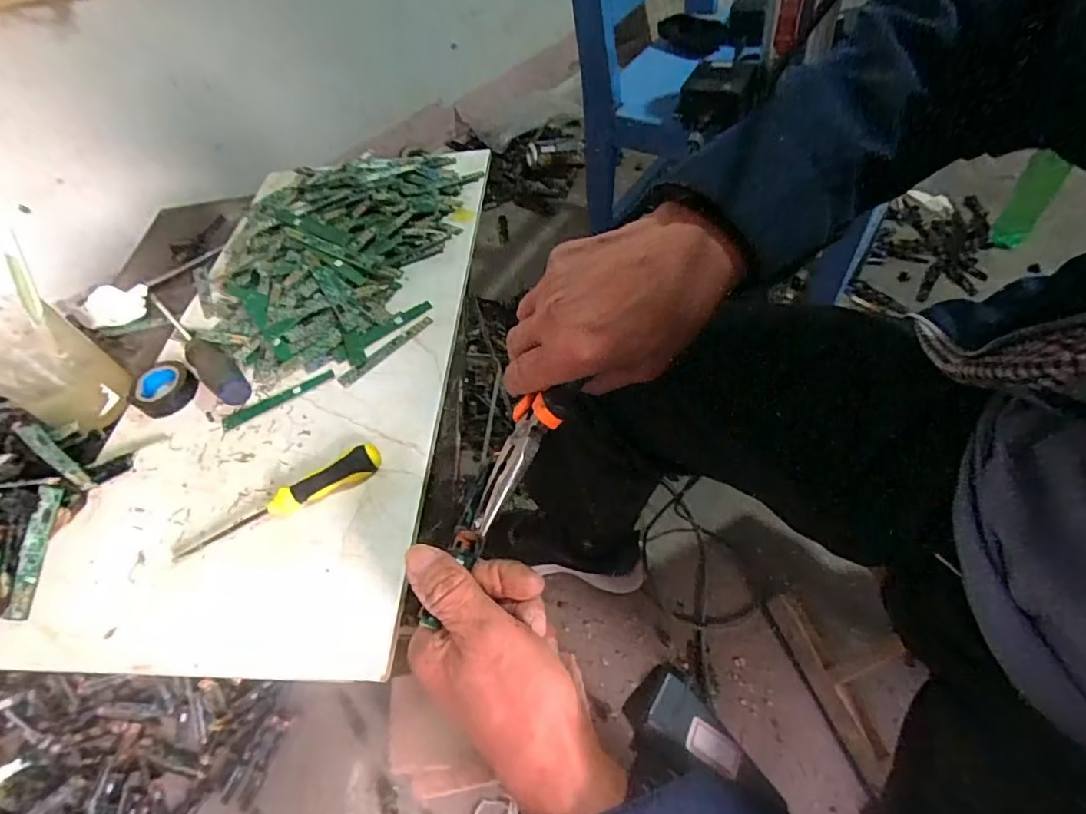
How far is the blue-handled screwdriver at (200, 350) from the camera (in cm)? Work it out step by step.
Edges: (149, 295), (251, 394)
True span parallel to the image plane: about 13.4 cm
Span in pixels = sqrt((251 - 149)^2 + (394 - 295)^2) = 142 px
Focal length: about 550 px
Distance from the camera = focal length * true span / span in pixels = 550 * 13.4 / 142 = 51.9 cm
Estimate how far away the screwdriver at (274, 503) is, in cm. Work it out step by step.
Edges: (175, 560), (380, 453)
True span parallel to the image plane: about 16.8 cm
Span in pixels = sqrt((380 - 175)^2 + (560 - 453)^2) = 231 px
Distance from the camera = focal length * true span / span in pixels = 550 * 16.8 / 231 = 40.0 cm
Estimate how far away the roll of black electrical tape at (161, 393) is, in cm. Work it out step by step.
Edges: (132, 389), (197, 389)
True span parallel to the image plane: about 5.8 cm
Span in pixels = 197 - 132 = 65 px
Distance from the camera = focal length * true span / span in pixels = 550 * 5.8 / 65 = 49.1 cm
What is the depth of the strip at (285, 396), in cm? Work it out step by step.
Edges: (222, 425), (333, 371)
True span parallel to the image plane: about 10.7 cm
Span in pixels = sqrt((333 - 222)^2 + (425 - 371)^2) = 123 px
Distance from the camera = focal length * true span / span in pixels = 550 * 10.7 / 123 = 47.8 cm
